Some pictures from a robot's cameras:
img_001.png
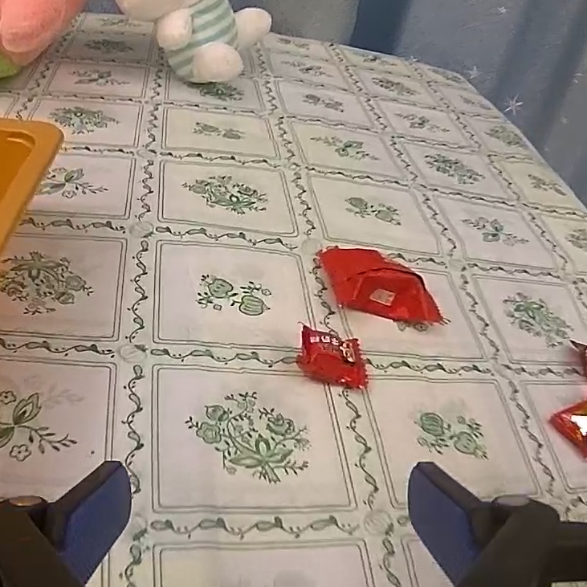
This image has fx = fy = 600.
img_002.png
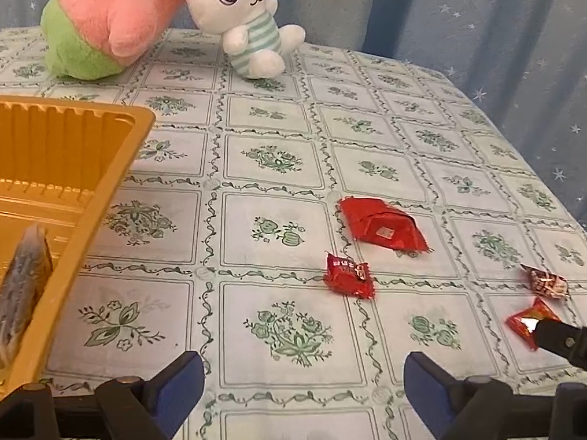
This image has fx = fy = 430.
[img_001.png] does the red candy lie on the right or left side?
Right

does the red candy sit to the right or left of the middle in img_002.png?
Right

